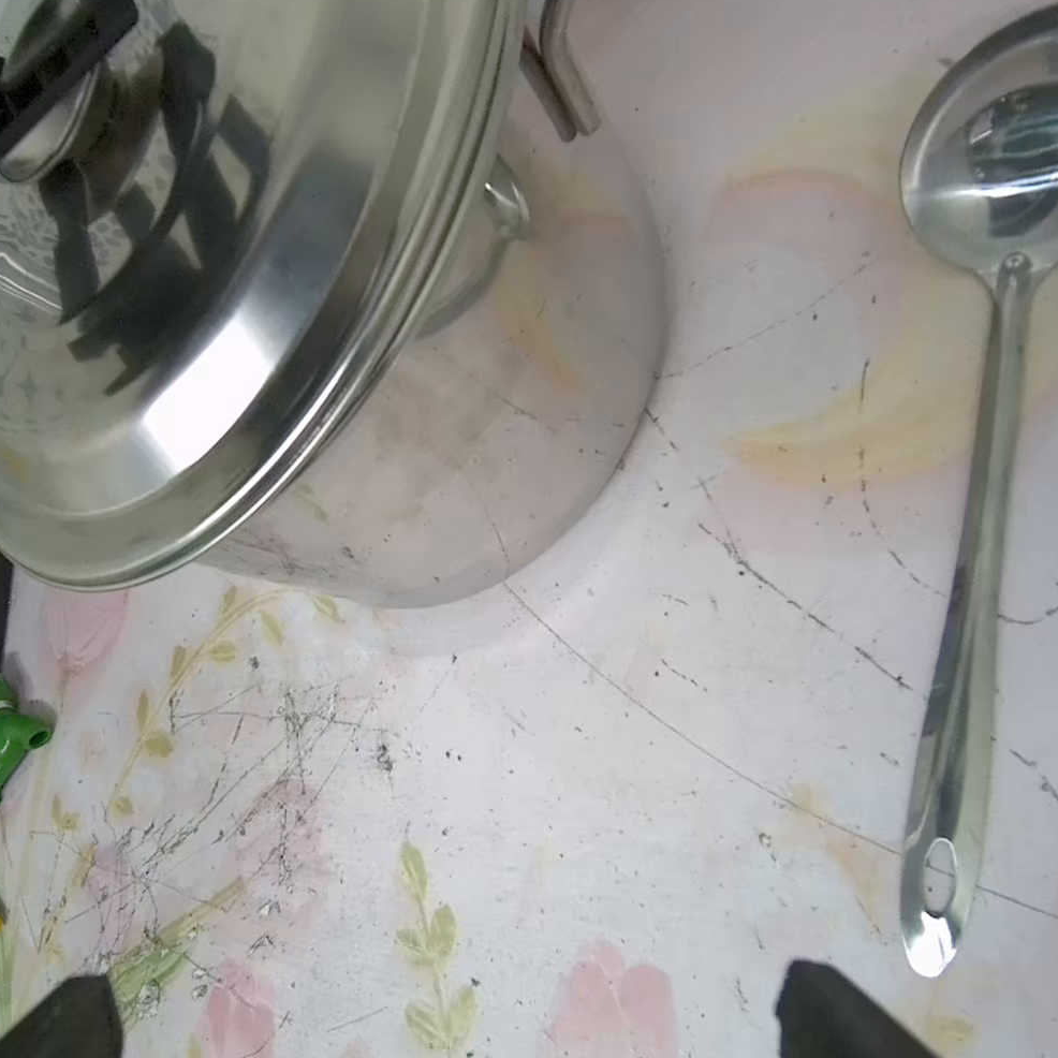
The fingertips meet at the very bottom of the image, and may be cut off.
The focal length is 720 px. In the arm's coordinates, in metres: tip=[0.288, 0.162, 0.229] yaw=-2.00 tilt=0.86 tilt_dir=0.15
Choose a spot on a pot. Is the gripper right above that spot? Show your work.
Pot: at (295, 350)
Where the gripper would land: (752, 857)
Offset right in the picture ≈ -0.067 m
Offset up in the picture ≈ 0.127 m
Picture right, in the arm's axes = (cos(yaw), sin(yaw)) = (cos(-2.00), sin(-2.00)) = (-0.416, -0.909)
Picture up, in the arm's axes = (-sin(yaw), cos(yaw)) = (0.909, -0.416)
Move = offset right × picture right + offset up × picture up = -0.067 × (-0.416, -0.909) + 0.127 × (0.909, -0.416) = (0.143, 0.008) m
Target = tip + move = (0.288, 0.162) + (0.143, 0.008) = (0.431, 0.170) m
Distance to move = √(0.143² + 0.008²) = 0.143 m
Lined up (within 0.02 m)? 0.143 ≥ 0.02, so no
